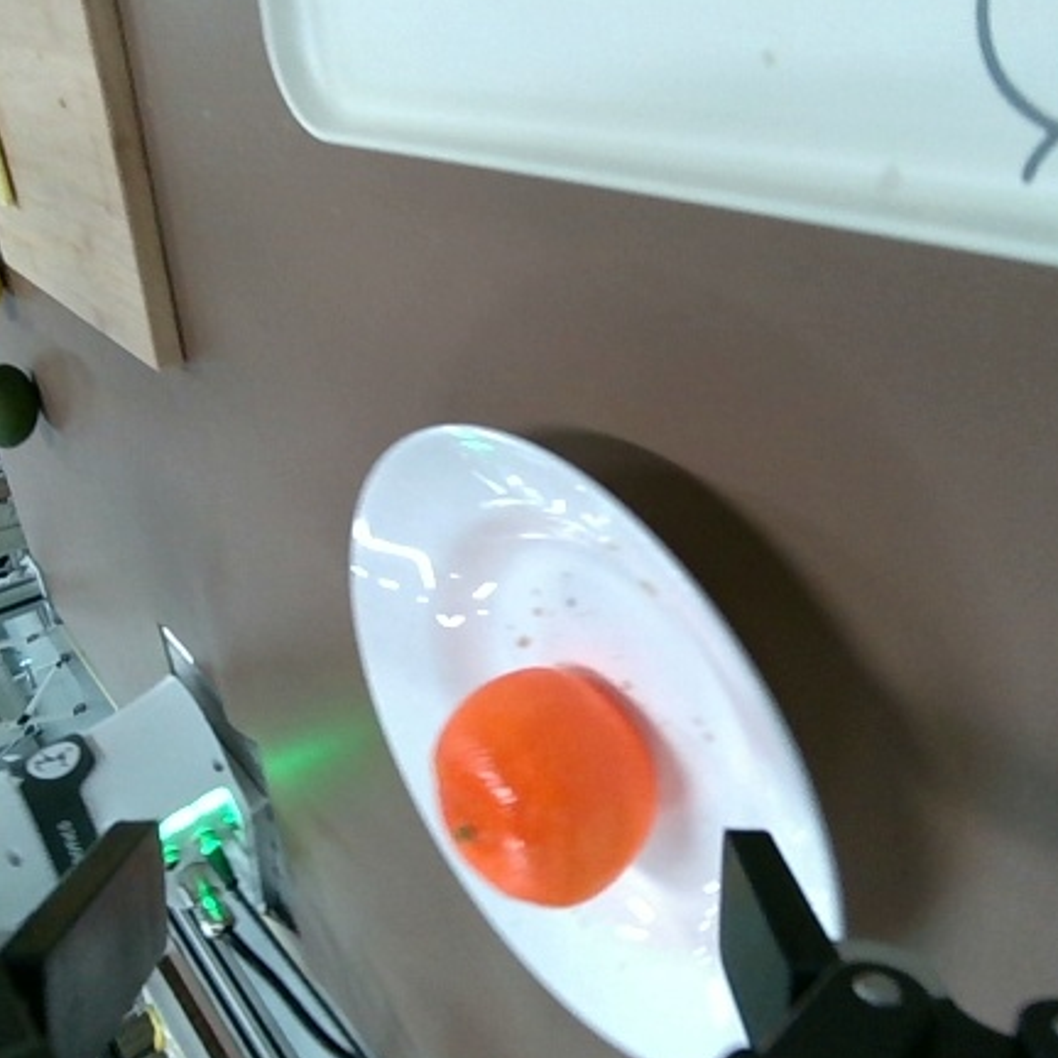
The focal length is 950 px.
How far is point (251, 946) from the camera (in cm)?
73.9
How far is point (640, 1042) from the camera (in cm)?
31.2
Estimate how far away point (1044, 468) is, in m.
0.18
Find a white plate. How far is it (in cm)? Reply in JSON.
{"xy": [498, 562], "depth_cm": 32.7}
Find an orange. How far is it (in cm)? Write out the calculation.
Pixel: (547, 775)
Endpoints: (465, 700), (628, 863)
Size in the image = sqrt((628 - 465)^2 + (863 - 700)^2) = 231 px
Actual size: about 6.9 cm
Depth = focal length * actual size / size in the image = 950 * 6.9 / 231 = 28.4 cm
